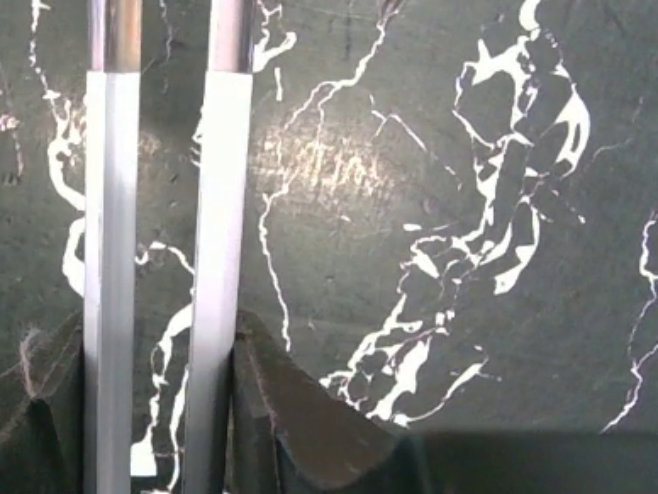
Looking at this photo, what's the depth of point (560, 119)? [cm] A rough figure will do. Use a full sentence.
Point (560, 119) lies at roughly 28 centimeters from the camera.
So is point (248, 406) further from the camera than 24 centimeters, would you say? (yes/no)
No.
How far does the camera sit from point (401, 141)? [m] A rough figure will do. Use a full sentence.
Point (401, 141) sits 0.27 meters from the camera.
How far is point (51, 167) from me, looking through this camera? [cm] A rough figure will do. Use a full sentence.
The camera is separated from point (51, 167) by 25 centimeters.
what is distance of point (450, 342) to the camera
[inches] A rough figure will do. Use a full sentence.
The distance between the lens and point (450, 342) is 12 inches.
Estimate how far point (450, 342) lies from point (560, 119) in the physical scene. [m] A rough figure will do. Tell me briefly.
Straight-line distance, point (560, 119) to point (450, 342): 0.09 meters.
